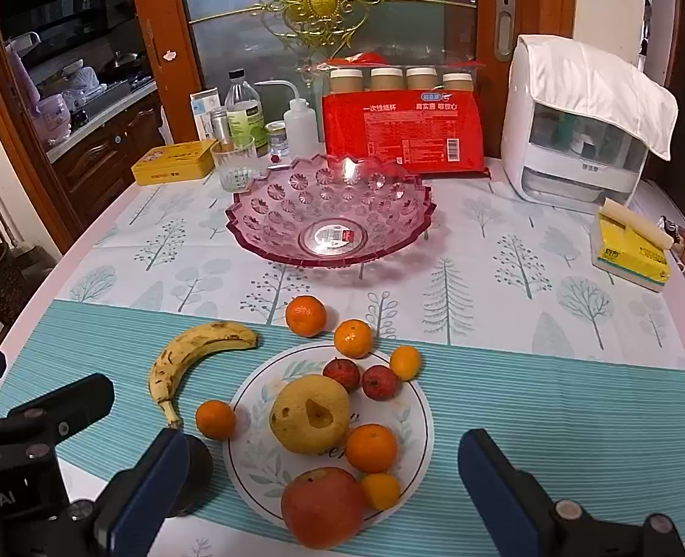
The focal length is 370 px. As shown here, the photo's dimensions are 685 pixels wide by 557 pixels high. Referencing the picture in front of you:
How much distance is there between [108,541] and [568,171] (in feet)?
2.22

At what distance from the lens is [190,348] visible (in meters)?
0.38

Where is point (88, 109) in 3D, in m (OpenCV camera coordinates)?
(-1.127, -0.823, 1.275)

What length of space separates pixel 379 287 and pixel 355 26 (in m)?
0.55

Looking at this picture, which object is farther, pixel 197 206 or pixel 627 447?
pixel 197 206

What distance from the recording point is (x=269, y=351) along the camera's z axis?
399 mm

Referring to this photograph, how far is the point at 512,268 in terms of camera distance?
18.85 inches

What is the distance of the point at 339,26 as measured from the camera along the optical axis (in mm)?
628

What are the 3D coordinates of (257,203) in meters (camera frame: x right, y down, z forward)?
(-0.123, -0.112, 0.531)

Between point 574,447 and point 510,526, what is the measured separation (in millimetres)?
312

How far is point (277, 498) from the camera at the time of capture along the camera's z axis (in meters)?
0.28

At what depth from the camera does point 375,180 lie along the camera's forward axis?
569 mm

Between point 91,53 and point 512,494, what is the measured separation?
258.8 cm

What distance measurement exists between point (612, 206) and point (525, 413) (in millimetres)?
360

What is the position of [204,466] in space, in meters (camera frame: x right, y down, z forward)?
(-0.117, 0.158, 0.270)

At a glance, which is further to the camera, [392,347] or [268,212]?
[268,212]

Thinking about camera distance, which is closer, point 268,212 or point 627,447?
point 627,447

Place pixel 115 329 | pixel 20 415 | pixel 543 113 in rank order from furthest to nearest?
pixel 543 113, pixel 115 329, pixel 20 415

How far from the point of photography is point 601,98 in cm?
41.4

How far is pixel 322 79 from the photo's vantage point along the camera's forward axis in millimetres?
576

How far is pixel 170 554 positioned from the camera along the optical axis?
0.24 metres

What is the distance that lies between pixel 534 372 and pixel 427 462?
0.532 ft

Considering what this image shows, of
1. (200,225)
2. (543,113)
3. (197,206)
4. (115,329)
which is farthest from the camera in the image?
(197,206)
